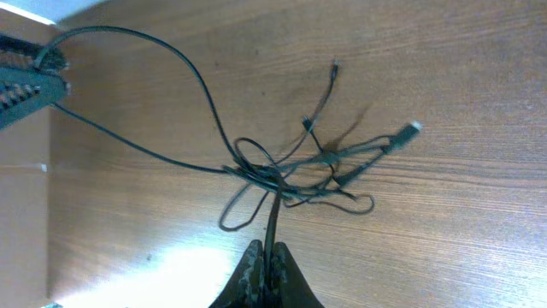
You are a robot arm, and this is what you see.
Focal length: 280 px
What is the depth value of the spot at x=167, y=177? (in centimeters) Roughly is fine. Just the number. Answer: 57
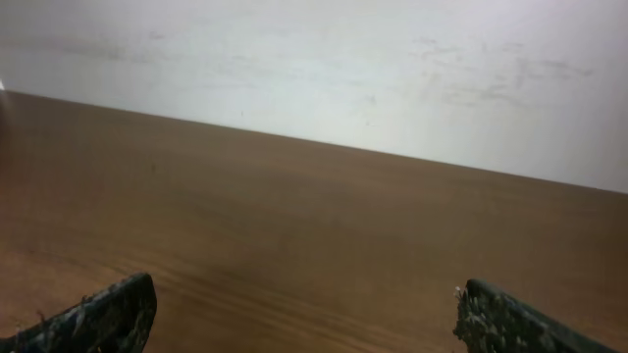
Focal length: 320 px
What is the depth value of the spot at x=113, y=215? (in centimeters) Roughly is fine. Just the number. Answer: 40
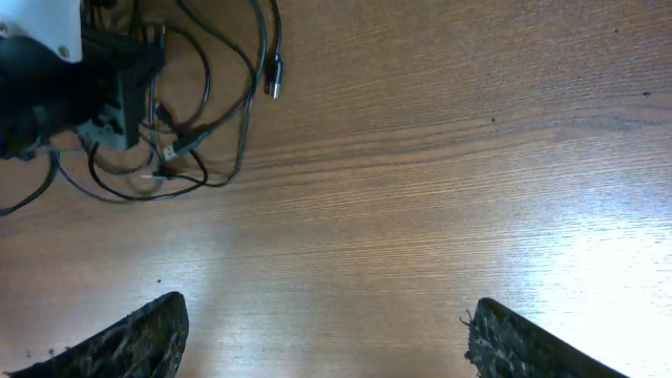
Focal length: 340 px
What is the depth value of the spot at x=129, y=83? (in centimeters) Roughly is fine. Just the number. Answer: 21
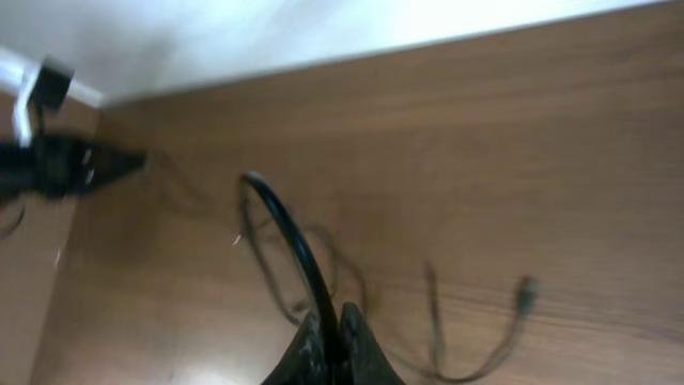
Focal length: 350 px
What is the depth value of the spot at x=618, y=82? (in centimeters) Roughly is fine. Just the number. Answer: 45
